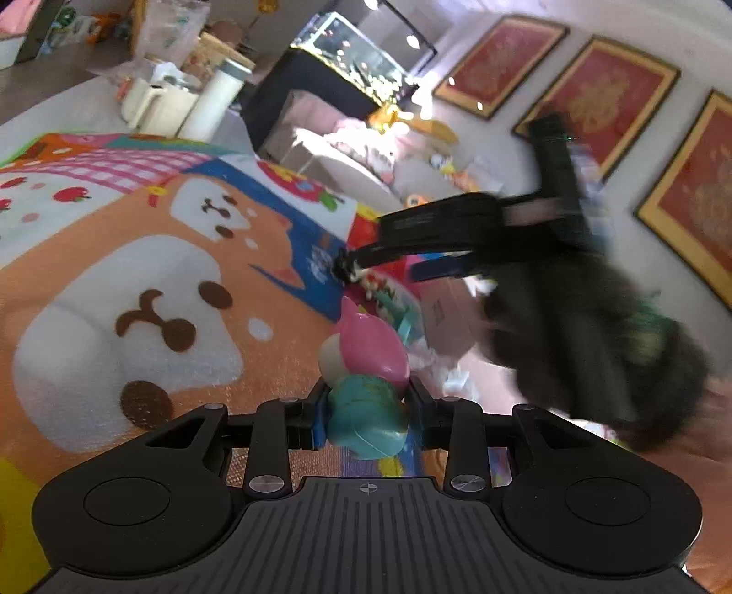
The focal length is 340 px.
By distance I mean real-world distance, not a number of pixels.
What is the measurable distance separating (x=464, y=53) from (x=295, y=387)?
9.843 feet

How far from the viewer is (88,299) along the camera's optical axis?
0.12m

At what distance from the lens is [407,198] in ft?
5.96

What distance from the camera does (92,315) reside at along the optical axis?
0.12 m

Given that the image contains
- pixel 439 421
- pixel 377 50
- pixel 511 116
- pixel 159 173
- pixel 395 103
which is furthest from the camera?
pixel 395 103

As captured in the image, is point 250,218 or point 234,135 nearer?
point 250,218

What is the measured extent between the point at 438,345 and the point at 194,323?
0.26 meters

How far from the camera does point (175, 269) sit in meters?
0.18

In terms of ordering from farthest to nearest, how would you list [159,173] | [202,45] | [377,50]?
[377,50], [202,45], [159,173]

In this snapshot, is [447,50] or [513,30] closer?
[513,30]

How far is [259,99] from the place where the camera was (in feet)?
6.48

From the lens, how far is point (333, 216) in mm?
452

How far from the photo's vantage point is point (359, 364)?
0.13 m

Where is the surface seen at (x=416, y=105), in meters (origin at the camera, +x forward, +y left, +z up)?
(2.388, -0.386, 1.559)

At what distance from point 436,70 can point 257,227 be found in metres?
2.87

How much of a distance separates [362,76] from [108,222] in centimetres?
261.6

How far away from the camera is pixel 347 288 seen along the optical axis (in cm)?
32.4

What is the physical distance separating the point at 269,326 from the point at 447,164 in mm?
2001

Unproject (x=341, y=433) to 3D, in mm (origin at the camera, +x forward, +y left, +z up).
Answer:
(113, 9, -46)

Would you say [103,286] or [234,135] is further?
[234,135]

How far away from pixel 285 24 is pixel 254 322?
16.628 feet

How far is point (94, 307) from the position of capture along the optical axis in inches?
4.63

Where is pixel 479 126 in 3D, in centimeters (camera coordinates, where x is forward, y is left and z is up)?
(195.8, -73.1, 115.1)
